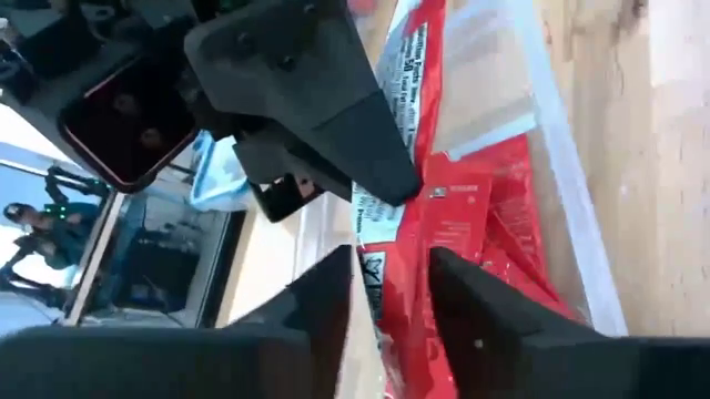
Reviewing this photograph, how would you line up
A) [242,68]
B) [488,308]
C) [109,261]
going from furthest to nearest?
1. [109,261]
2. [242,68]
3. [488,308]

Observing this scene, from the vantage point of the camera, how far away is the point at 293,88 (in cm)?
12.3

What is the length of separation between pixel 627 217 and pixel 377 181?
146mm

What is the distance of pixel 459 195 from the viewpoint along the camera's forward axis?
229 mm

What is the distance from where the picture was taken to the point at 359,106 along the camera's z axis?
0.125 meters

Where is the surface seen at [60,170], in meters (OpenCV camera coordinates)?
(-2.602, -0.293, 3.105)

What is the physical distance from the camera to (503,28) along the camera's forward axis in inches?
11.07

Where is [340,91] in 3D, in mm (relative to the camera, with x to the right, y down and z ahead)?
(-6, -39, 126)

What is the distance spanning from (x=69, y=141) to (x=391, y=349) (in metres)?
0.131

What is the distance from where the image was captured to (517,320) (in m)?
0.062

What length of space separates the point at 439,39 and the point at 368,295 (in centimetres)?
9.5

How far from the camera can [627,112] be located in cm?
19.7

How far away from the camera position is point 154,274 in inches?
110.26

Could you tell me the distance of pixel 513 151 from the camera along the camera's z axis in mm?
230

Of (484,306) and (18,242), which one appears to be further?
(18,242)

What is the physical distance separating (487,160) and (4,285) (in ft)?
12.596

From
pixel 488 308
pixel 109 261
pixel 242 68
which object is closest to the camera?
pixel 488 308

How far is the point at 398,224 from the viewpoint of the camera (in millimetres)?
115

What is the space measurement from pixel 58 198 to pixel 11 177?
1.153ft

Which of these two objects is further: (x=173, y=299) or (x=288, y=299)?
(x=173, y=299)

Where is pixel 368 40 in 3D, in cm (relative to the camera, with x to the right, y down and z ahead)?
(1.3, -19.5, 42.8)

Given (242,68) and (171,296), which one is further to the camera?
(171,296)

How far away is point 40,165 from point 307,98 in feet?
13.133
